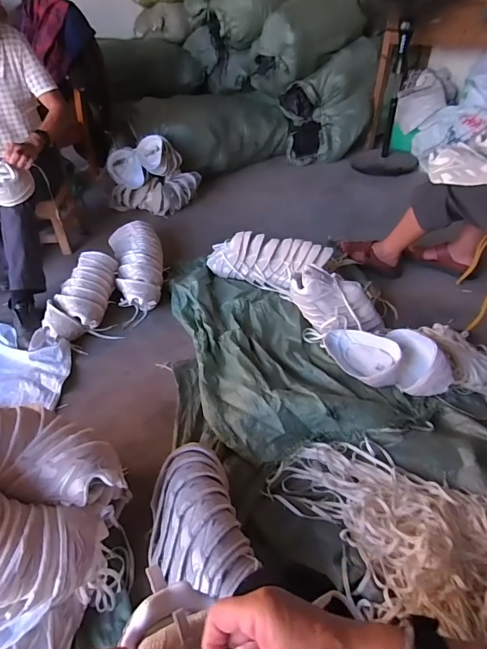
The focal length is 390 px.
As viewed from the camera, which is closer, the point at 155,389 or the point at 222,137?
the point at 155,389

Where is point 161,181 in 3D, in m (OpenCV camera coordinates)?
(-0.456, -0.781, 2.072)

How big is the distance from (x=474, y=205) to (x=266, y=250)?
683mm

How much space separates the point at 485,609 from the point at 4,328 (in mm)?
1498

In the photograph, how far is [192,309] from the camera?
141.7 centimetres

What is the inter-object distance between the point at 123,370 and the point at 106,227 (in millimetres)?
1152

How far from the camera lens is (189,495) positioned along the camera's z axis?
75.0 centimetres

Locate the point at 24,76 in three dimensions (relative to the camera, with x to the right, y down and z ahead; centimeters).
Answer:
(-83.1, -93.8, 137.1)

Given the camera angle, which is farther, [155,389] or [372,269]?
[372,269]

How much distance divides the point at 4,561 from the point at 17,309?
3.085 feet

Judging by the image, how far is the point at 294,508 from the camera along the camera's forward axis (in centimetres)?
88.1

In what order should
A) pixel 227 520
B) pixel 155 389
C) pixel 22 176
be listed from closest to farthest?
pixel 227 520
pixel 155 389
pixel 22 176

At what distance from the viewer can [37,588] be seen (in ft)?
1.91

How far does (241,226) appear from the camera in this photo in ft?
7.47

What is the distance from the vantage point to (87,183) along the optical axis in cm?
242.7

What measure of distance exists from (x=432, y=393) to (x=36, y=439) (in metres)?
1.01

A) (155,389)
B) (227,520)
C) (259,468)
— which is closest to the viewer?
(227,520)

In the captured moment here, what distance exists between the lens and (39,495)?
67.9 centimetres

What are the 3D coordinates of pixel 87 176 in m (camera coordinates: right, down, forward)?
(-1.014, -0.955, 2.405)

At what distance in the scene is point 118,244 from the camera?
1.76 metres

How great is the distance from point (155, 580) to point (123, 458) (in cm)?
62.4

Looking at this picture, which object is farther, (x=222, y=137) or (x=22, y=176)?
(x=222, y=137)

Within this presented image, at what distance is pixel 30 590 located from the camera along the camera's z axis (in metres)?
0.58
